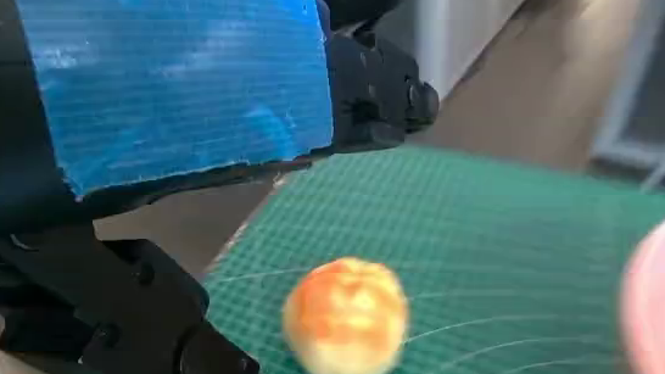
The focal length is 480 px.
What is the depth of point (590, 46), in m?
1.829
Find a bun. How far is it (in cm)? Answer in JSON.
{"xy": [347, 319], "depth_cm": 26.3}
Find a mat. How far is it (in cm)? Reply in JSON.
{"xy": [493, 294], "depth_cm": 32.1}
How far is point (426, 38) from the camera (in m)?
1.483
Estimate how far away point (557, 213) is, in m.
0.368
